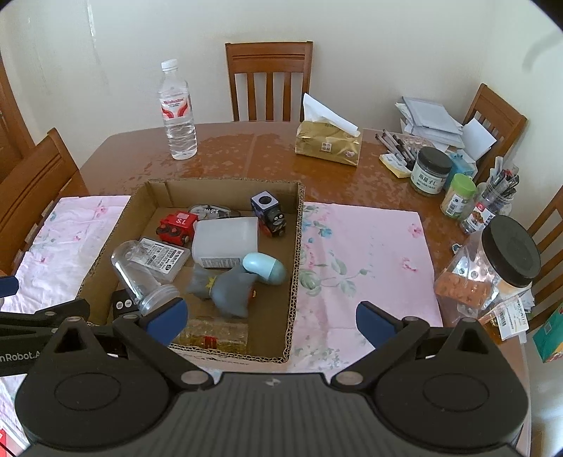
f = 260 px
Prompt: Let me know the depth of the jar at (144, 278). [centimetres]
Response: about 27.1 centimetres

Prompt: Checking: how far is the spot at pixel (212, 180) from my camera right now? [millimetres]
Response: about 372 millimetres

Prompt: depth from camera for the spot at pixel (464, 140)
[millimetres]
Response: about 941 millimetres

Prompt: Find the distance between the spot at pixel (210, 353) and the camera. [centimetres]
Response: about 21.2 centimetres

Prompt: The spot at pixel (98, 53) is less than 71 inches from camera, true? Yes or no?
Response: yes

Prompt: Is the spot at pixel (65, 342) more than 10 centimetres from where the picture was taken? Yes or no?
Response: no

